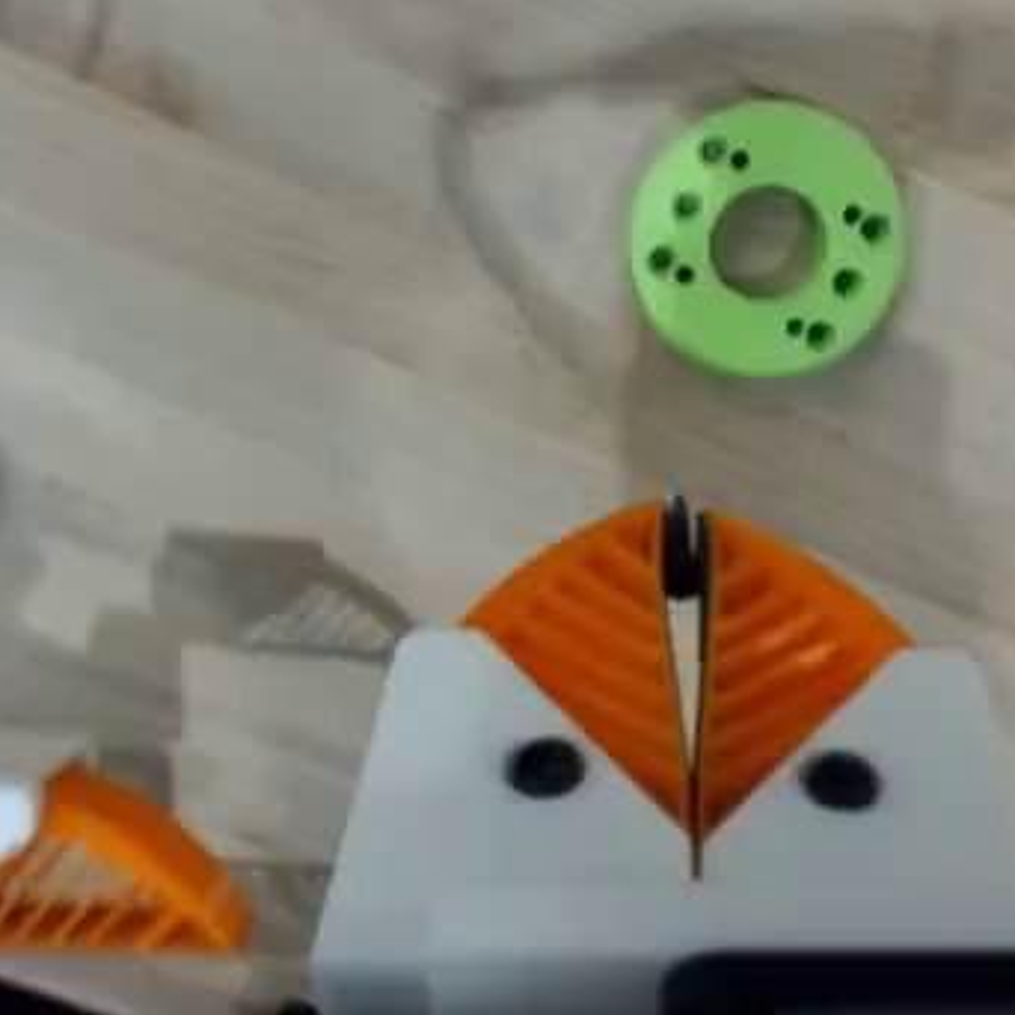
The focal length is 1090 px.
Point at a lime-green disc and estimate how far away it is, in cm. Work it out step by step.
Pixel: (770, 143)
Opposite edges: (630, 238), (903, 238)
Apparent size = 903 - 630 = 273 px
True size: about 8.7 cm
Distance from the camera = focal length * true size / apparent size = 1090 * 8.7 / 273 = 34.7 cm
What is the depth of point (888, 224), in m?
0.345
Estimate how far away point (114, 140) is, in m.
0.353
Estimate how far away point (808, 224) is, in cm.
35.7
